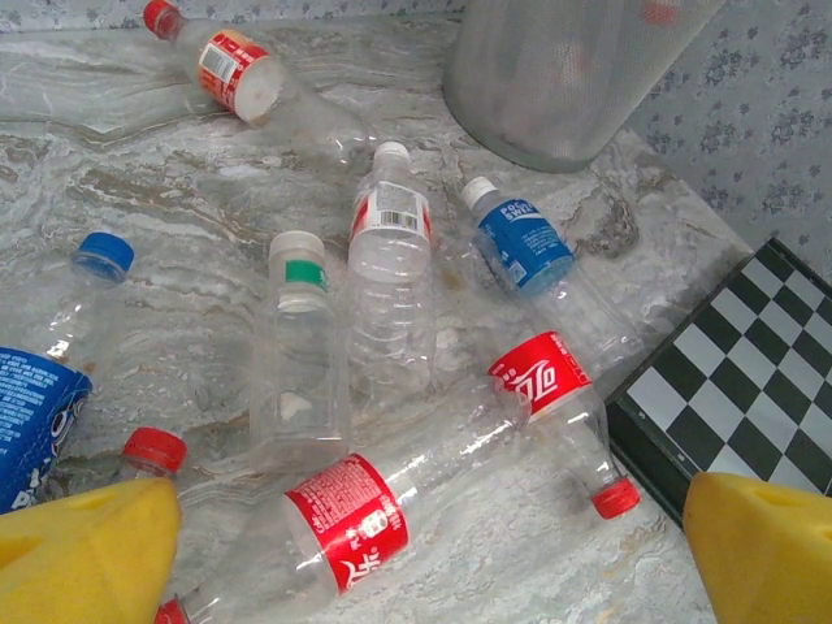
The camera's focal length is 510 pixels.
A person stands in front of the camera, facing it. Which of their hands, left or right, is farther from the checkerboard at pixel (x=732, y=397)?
right
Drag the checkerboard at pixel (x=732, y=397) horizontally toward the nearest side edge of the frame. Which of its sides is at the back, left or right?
left
